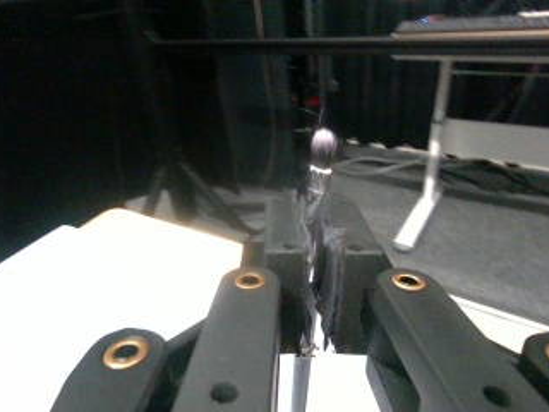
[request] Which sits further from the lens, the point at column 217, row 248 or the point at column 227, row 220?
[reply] point at column 227, row 220
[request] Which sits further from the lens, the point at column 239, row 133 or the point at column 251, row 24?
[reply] point at column 239, row 133
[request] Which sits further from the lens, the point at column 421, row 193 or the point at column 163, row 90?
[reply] point at column 421, row 193
